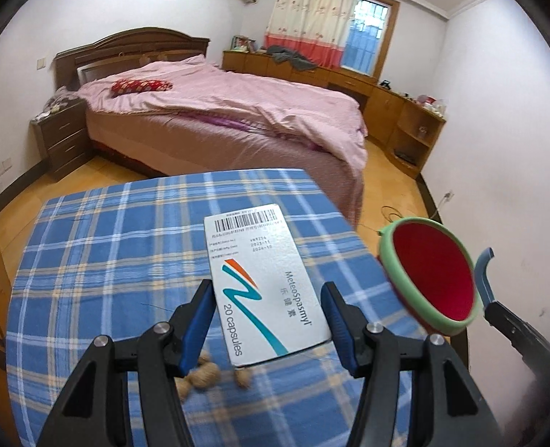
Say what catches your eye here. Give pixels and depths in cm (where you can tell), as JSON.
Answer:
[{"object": "dark nightstand", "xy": [59, 137]}, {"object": "pink cover", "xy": [219, 108], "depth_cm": 87.3}, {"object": "white capsule box", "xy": [262, 278], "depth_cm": 10.8}, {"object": "blue plaid table", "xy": [110, 263], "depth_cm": 22.0}]

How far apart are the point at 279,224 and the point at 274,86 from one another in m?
1.866

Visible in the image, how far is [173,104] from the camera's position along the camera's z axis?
91.0cm

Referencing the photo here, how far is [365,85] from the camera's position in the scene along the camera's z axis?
2.370 metres

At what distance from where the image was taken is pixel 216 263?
111 mm

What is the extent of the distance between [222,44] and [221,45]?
1.65 inches

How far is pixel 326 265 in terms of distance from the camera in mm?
291

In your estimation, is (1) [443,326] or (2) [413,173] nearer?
(1) [443,326]

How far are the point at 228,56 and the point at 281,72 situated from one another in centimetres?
95.2

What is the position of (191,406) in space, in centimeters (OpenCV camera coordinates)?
(-7.3, 16.2, 13.6)

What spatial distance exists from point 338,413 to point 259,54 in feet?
11.929

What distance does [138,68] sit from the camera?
1.403m

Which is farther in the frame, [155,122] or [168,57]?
[168,57]

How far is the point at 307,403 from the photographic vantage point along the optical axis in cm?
15.7

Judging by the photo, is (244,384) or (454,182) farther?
(454,182)

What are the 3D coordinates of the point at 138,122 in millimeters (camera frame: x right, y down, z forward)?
(-744, -559, 953)

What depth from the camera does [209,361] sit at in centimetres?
16.9

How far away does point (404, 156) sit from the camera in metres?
2.281
